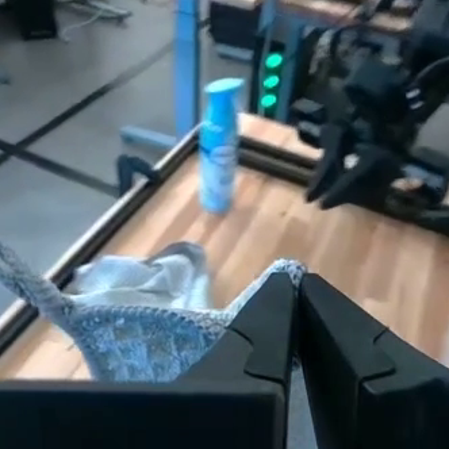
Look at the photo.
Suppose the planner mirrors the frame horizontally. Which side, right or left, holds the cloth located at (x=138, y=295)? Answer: Right.
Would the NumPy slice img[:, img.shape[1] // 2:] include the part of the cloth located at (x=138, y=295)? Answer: No.
